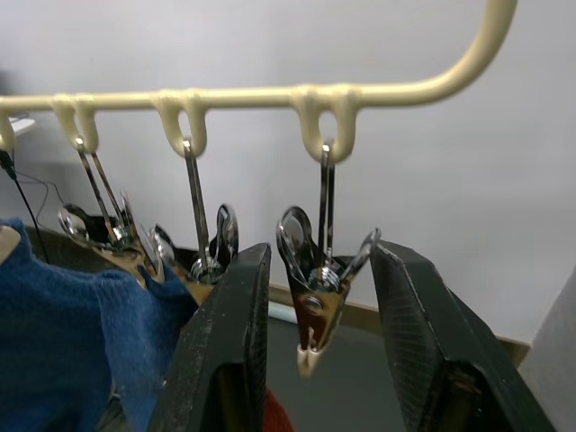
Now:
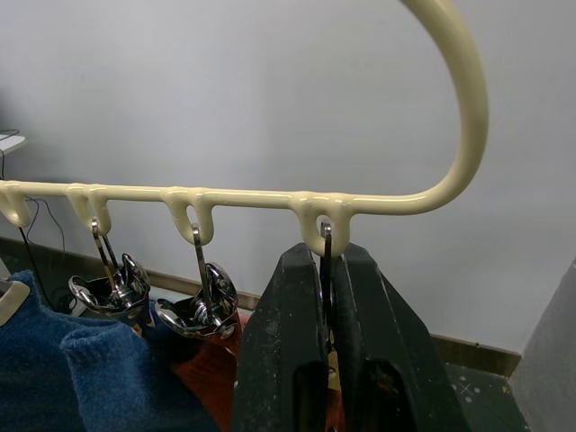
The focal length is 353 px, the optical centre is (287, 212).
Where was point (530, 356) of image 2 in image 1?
[540, 347]
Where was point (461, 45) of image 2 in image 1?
out of view
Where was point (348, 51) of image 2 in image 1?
[358, 31]
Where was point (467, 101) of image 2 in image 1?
out of view
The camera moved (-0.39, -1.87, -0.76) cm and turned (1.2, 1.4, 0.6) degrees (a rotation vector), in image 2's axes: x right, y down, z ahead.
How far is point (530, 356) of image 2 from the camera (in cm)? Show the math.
In image 1: (540, 347)
Lens distortion: small
Corrected for the turn = (540, 347) rotated by (-1.2, -1.4, -0.6) degrees = (531, 351)
Disparity in y = 351 - 356 = -5 px, too small to triangulate
Estimated depth ≈ 86.9 cm
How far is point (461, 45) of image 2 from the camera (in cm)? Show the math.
In image 1: out of view, so can't triangulate
Estimated depth ≈ 6.3 cm
